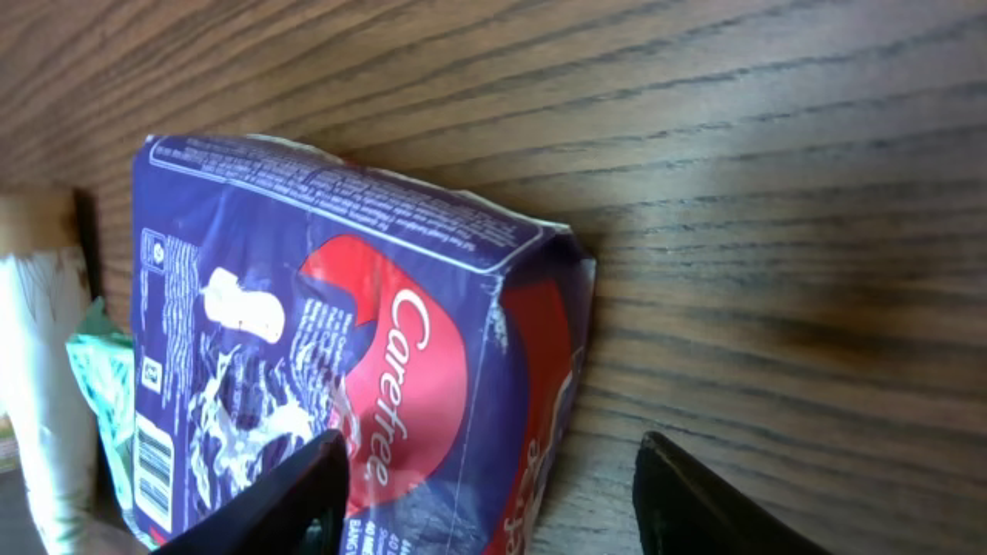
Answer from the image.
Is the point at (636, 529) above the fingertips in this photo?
no
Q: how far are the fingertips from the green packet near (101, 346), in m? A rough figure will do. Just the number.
0.18
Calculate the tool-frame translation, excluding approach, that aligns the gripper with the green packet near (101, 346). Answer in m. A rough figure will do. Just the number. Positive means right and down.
-0.15, 0.04
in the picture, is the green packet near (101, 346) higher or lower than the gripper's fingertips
higher
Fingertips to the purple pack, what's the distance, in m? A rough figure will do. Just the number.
0.04
